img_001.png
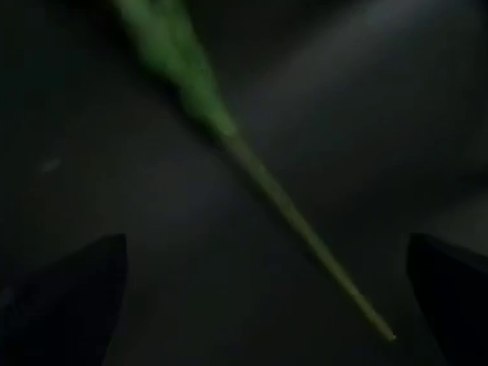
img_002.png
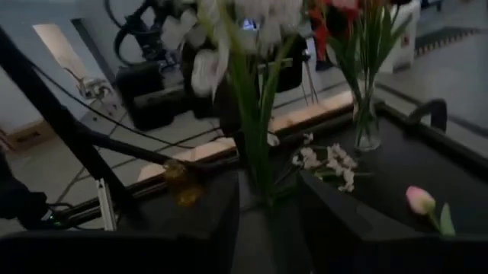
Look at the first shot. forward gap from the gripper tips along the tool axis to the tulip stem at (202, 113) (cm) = 14.0
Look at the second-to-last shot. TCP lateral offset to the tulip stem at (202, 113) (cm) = left: 2.7
